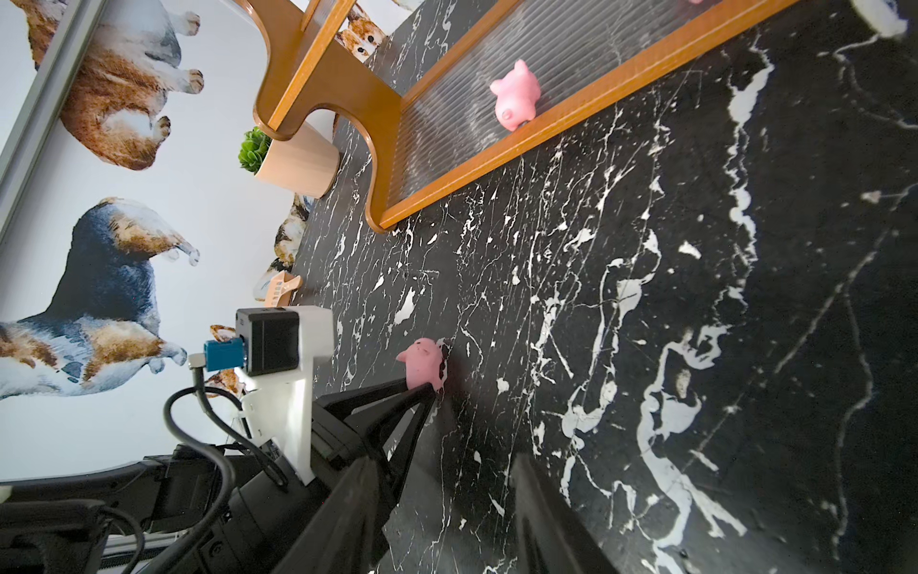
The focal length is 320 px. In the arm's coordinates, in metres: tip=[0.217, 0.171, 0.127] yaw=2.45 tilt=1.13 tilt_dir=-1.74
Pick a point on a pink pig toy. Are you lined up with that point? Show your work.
Pink pig toy: pixel (518, 90)
Going straight down, the gripper lands at: (610, 467)
Error right in the picture ≈ -0.001 m
Error up in the picture ≈ 0.236 m
Picture right, in the arm's axes = (cos(yaw), sin(yaw)) = (cos(2.45), sin(2.45)) = (-0.770, 0.638)
Picture up, in the arm's axes = (-sin(yaw), cos(yaw)) = (-0.638, -0.770)
Move = error right × picture right + error up × picture up = -0.001 × (-0.770, 0.638) + 0.236 × (-0.638, -0.770) = (-0.150, -0.182) m
Target = tip + move = (0.217, 0.171) + (-0.150, -0.182) = (0.067, -0.011) m
Length of the move = √((-0.150)² + (-0.182)²) = 0.236 m
Lined up (within 0.02 m)? 0.236 ≥ 0.02, so no
